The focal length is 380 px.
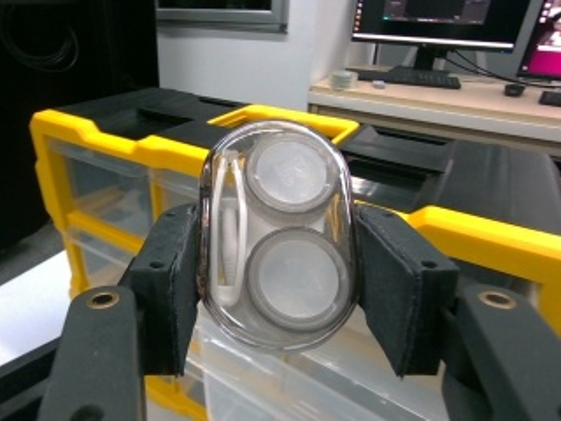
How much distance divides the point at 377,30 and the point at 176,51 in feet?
2.684

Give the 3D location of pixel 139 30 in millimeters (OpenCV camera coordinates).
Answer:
(-527, -673, 1373)

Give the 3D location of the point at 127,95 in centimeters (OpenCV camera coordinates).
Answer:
(-15.7, -11.8, 37.6)

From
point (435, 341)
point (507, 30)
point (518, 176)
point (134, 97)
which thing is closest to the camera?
point (435, 341)

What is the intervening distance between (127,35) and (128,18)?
0.061m

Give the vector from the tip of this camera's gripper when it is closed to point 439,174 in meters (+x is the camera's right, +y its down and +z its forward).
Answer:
(0.098, -0.028, 0.129)

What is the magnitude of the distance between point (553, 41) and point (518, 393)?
170.5 cm

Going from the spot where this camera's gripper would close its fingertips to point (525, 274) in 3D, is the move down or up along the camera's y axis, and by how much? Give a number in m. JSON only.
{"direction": "down", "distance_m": 0.022}

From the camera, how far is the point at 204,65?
147.7 centimetres

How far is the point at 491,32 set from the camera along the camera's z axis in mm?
1445

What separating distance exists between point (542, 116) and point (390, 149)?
117.1 centimetres

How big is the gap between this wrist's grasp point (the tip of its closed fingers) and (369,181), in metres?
0.146

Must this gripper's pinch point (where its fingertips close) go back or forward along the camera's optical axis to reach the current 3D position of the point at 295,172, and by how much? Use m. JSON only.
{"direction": "back", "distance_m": 0.025}

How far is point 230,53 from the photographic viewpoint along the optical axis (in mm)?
1414

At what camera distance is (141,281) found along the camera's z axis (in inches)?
2.56

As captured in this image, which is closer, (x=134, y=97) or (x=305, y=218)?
(x=305, y=218)

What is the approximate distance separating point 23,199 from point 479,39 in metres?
1.832

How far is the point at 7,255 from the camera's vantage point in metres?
1.495

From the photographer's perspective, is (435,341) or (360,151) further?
(360,151)

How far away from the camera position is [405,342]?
74mm

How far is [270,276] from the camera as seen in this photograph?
0.264 feet

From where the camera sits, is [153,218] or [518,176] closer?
[518,176]

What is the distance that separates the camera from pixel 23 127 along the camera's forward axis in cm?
129.7

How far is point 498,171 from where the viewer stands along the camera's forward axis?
250mm

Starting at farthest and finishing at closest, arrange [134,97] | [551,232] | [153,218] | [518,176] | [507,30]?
1. [507,30]
2. [134,97]
3. [153,218]
4. [518,176]
5. [551,232]

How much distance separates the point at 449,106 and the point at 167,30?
1078mm

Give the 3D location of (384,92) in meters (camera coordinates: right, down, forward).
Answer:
(0.352, -0.405, 1.340)
